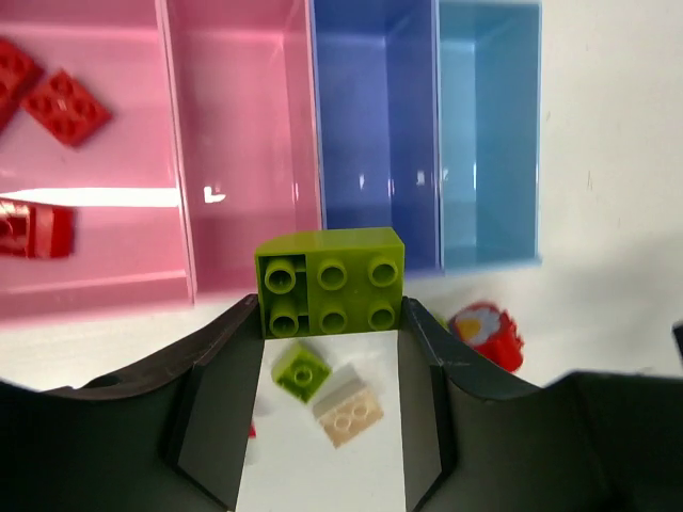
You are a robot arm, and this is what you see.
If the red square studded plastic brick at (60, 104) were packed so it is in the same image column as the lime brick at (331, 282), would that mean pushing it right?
yes
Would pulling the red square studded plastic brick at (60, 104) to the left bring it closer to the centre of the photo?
no
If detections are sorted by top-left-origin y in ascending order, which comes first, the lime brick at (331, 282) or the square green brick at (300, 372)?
the lime brick
